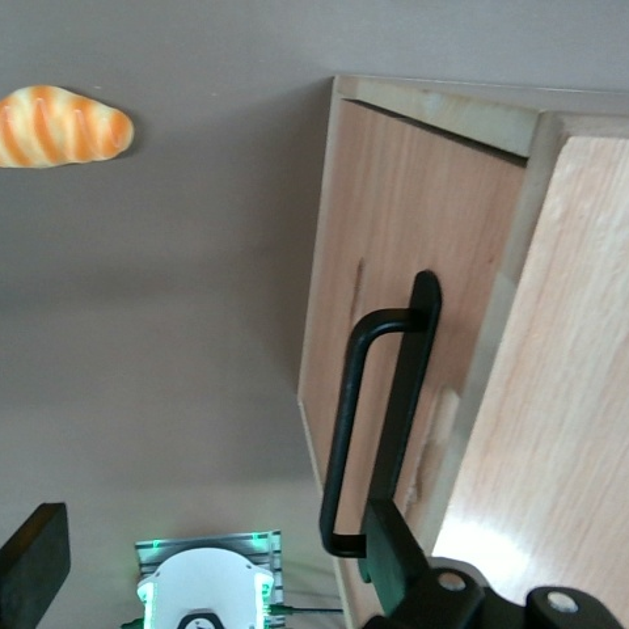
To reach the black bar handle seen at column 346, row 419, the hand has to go right.
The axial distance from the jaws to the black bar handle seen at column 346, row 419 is 9 cm.
